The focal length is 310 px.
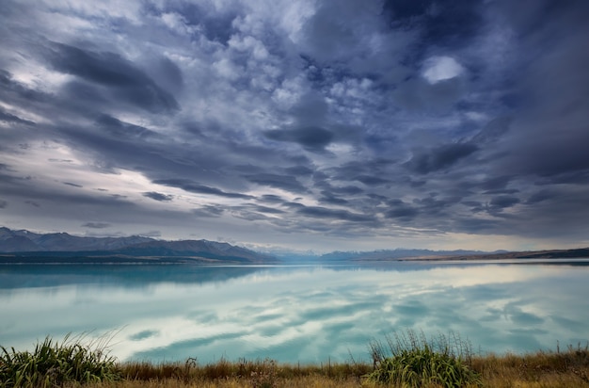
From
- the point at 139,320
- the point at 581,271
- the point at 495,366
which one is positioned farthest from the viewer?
the point at 581,271

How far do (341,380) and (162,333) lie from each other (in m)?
22.2

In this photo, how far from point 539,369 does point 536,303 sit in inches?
1319

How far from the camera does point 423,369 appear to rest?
8344 millimetres

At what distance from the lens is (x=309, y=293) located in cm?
5050

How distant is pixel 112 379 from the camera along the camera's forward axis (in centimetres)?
807

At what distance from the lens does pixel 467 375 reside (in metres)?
8.34

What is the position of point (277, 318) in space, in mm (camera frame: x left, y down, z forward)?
(1740, 12461, 30828)

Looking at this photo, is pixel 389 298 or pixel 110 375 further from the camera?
pixel 389 298

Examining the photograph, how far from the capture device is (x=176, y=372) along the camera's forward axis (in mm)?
10180

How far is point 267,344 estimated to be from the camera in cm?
2253

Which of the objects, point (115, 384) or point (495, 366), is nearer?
point (115, 384)

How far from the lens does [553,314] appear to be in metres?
31.3

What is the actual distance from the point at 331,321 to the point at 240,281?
5190cm

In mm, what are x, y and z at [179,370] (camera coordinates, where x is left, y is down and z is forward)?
(3857, 5903, 10320)

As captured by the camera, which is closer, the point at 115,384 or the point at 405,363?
the point at 115,384

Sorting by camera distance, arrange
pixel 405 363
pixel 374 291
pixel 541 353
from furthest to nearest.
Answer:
pixel 374 291
pixel 541 353
pixel 405 363

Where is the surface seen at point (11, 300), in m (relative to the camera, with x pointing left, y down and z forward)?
(38.47, 14.53, 41.97)

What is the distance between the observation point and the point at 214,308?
37625 mm

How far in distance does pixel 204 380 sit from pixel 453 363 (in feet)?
23.7

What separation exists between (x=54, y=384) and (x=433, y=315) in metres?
31.4

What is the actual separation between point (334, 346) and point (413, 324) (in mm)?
9466

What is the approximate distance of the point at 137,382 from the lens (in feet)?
25.2
